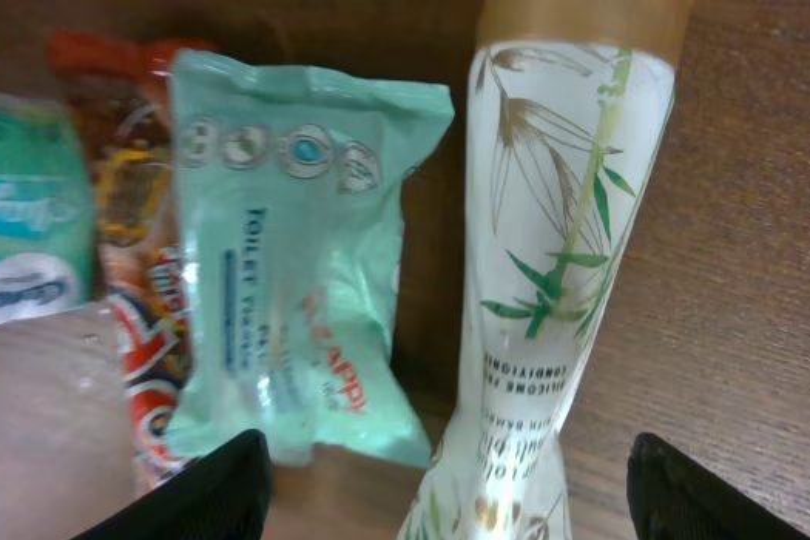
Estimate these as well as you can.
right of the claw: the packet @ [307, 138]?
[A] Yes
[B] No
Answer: [B]
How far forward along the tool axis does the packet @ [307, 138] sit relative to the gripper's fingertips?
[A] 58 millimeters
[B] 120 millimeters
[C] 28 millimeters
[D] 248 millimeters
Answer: [A]
